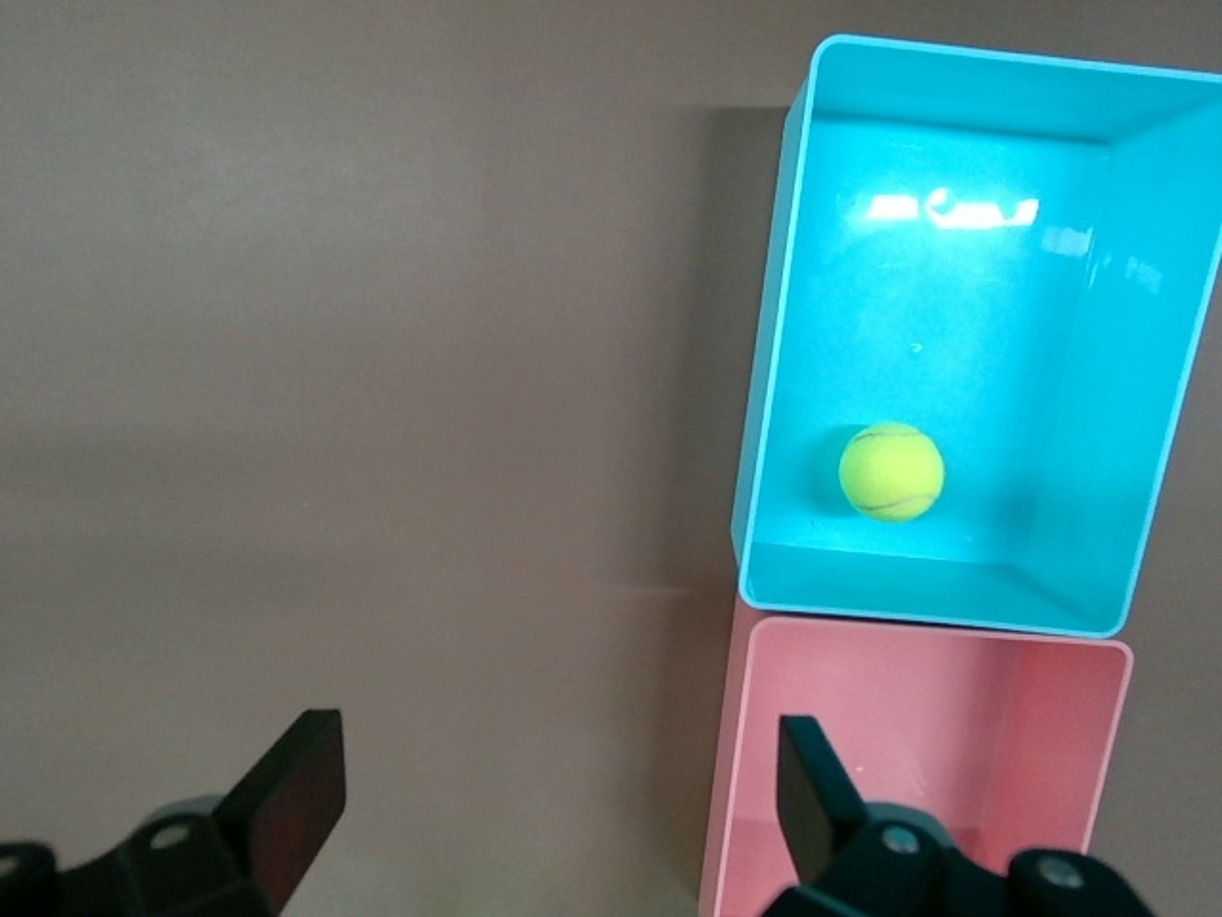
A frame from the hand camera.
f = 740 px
<question>The pink bin located at (974, 726) sits toward which compass direction, west or east, if this photo was taken with the camera level and looking south?</question>
<answer>west</answer>
<question>Which side of the image centre is crowded by the yellow-green tennis ball, left or right?</question>
<answer>right</answer>
<question>Of the right or left border of the picture, which does the yellow-green tennis ball sit away from?</question>
<answer>left</answer>
<question>Sweeping sideways from the photo's centre, which direction gets you to the edge without ever passing the pink bin located at (974, 726), left or right?</question>
<answer>left</answer>
